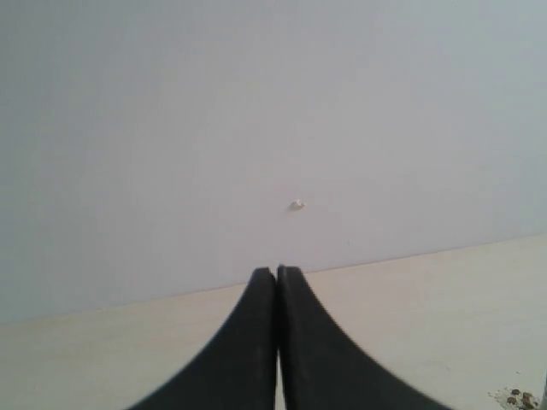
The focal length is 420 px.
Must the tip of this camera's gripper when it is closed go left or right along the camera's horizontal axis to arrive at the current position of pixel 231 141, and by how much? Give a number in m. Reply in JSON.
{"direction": "left", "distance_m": 0.065}

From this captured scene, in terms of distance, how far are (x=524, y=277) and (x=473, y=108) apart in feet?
0.92

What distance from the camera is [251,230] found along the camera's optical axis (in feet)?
2.29

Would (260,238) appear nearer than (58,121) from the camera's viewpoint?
No

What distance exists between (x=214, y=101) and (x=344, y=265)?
362 mm

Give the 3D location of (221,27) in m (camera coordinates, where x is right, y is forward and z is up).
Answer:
(-0.073, 0.610, 0.229)

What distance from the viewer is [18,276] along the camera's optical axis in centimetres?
65.5

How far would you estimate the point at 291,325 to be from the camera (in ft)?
0.28

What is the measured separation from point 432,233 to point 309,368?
0.74 m

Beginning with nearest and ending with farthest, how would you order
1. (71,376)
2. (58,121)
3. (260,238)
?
1. (71,376)
2. (58,121)
3. (260,238)

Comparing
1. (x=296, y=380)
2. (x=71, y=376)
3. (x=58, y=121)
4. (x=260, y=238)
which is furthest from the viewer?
(x=260, y=238)

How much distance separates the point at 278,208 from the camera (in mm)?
698

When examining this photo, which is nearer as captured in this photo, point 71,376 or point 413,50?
point 71,376

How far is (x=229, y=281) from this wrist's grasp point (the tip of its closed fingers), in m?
0.62

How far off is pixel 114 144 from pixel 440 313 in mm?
524

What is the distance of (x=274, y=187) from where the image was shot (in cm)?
68.7

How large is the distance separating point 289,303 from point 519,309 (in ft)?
1.96

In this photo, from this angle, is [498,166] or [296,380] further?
[498,166]

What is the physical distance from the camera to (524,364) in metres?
0.47

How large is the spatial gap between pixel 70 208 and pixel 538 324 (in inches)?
26.15

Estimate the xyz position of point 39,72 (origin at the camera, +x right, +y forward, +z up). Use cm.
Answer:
(-32.0, 58.6, 15.7)

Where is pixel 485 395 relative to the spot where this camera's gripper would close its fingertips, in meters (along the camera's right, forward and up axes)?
(0.213, 0.307, -0.179)

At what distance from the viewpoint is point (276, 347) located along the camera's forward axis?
96mm

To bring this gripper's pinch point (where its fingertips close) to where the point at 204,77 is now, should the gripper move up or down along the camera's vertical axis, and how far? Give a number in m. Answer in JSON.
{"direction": "up", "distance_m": 0.193}

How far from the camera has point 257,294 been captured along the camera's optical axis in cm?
9.8

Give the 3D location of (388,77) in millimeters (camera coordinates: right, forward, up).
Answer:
(185, 670, 173)

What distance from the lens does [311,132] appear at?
0.67m
